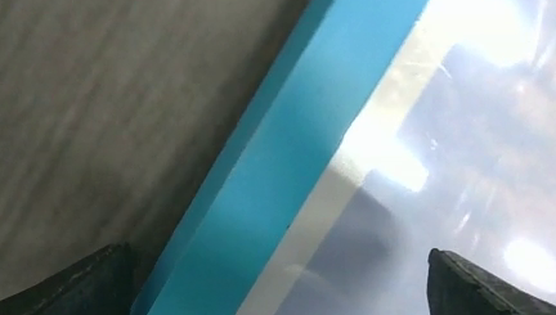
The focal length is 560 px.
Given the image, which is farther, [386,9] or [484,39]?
[484,39]

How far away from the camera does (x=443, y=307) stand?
13.0 cm

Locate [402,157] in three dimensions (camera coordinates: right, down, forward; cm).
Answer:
(3.5, 0.0, 15.4)

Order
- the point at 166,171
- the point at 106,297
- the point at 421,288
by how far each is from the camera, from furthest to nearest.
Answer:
the point at 421,288, the point at 166,171, the point at 106,297

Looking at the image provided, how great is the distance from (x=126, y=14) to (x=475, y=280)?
99mm

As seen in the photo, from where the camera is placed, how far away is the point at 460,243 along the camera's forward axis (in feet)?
0.543

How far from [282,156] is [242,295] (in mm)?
37

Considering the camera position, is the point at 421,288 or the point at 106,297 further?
the point at 421,288

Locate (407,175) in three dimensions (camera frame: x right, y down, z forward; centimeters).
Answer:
(3.6, 0.5, 15.6)

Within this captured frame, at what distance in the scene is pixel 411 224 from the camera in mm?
162

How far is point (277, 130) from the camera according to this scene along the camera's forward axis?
0.423 feet

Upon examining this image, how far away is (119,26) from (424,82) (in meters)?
0.079

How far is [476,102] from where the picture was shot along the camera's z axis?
0.506 ft

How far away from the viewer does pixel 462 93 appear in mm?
153

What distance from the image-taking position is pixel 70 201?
0.141 metres

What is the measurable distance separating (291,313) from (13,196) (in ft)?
0.271

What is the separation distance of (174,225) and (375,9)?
0.246 ft

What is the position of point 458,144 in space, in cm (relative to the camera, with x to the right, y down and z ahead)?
(5.1, -0.4, 15.6)

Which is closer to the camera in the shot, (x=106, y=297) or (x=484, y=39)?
(x=106, y=297)

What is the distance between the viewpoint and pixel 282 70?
5.12 inches

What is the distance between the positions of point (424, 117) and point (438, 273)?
0.043 m

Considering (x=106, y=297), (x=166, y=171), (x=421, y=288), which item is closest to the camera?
(x=106, y=297)

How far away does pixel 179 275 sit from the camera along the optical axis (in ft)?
0.434
